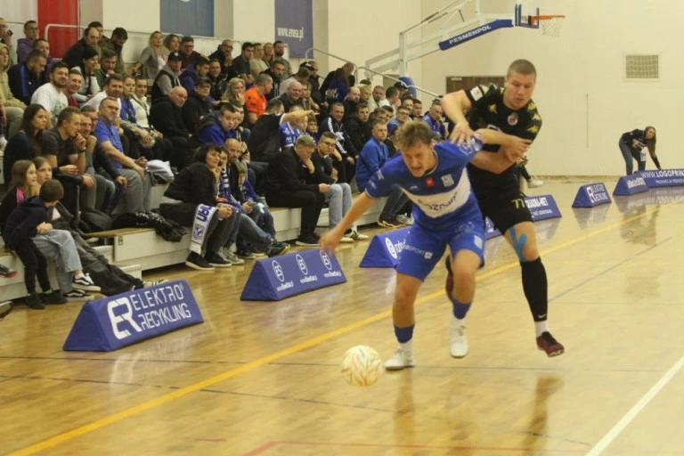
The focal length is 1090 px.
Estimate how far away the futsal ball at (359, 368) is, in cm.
701.2
